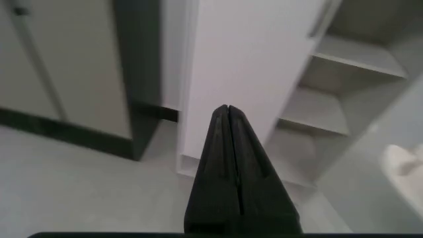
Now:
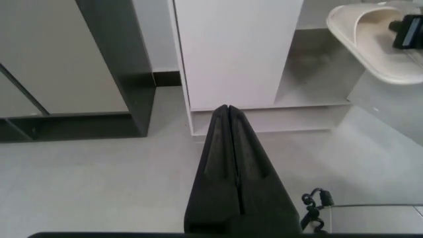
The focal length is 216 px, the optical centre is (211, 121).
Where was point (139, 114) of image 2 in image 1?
[138, 143]
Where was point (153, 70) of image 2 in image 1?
[161, 105]
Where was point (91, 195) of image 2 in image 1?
[77, 200]
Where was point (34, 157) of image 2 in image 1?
[40, 151]
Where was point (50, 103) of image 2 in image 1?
[70, 116]
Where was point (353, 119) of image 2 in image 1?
[319, 199]
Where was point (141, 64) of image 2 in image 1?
[153, 101]
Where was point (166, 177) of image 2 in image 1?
[143, 203]
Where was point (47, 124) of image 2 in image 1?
[61, 126]
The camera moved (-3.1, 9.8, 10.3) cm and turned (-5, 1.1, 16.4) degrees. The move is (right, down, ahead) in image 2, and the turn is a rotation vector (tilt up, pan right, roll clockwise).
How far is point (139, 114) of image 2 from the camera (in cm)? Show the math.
Match in image 1: (138, 143)
Lens distortion: small
Corrected for the turn = (138, 143) rotated by (5, -1.1, -16.4) degrees = (141, 145)
Disparity in y = 145 - 114 = 31 px
Pixels from centre = 145 - 121 = 24 px
Depth = (focal length · move down - pixels from centre · move ahead) / disparity = (216 · 9.8 - 24 · 10.3) / 31 = (2116.8 - 247.2) / 31 = 1869.6 / 31 = 60.3 cm
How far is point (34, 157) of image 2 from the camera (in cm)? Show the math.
Match in image 1: (40, 151)
Lens distortion: too large to triangulate
Depth by eye ≈ 62.8 cm
